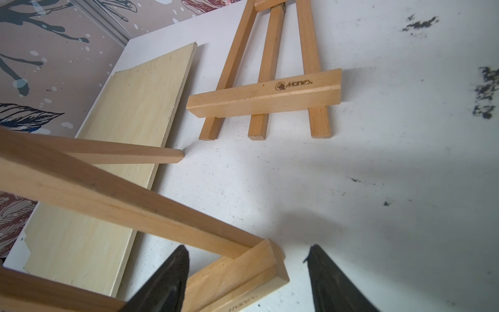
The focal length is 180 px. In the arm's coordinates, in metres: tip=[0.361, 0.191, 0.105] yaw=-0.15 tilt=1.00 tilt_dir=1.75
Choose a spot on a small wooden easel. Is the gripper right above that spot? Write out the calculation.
Small wooden easel: at (310, 91)
Where the gripper would land: (291, 251)
Error right in the image ≈ 0.044 m
Error up in the image ≈ 0.126 m
Image right, in the arm's axes = (cos(yaw), sin(yaw)) = (cos(-0.15), sin(-0.15)) = (0.989, -0.149)
Image up, in the arm's axes = (-sin(yaw), cos(yaw)) = (0.149, 0.989)
Move = error right * image right + error up * image up = 0.044 * (0.989, -0.149) + 0.126 * (0.149, 0.989) = (0.062, 0.118) m
Target = tip + move = (0.361, 0.191) + (0.062, 0.118) = (0.423, 0.309) m
Distance to move = sqrt(0.062^2 + 0.118^2) = 0.133 m
Lined up (within 0.02 m)? 0.133 >= 0.02, so no
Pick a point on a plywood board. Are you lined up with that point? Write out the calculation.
Plywood board: at (78, 246)
Where the gripper would land: (291, 251)
Error right in the image ≈ -0.367 m
Error up in the image ≈ -0.001 m
Image right, in the arm's axes = (cos(yaw), sin(yaw)) = (cos(-0.15), sin(-0.15)) = (0.989, -0.149)
Image up, in the arm's axes = (-sin(yaw), cos(yaw)) = (0.149, 0.989)
Move = error right * image right + error up * image up = -0.367 * (0.989, -0.149) + (-0.001) * (0.149, 0.989) = (-0.363, 0.054) m
Target = tip + move = (0.361, 0.191) + (-0.363, 0.054) = (-0.002, 0.245) m
Distance to move = sqrt((-0.363)^2 + 0.054^2) = 0.367 m
Lined up (within 0.02 m)? 0.367 >= 0.02, so no
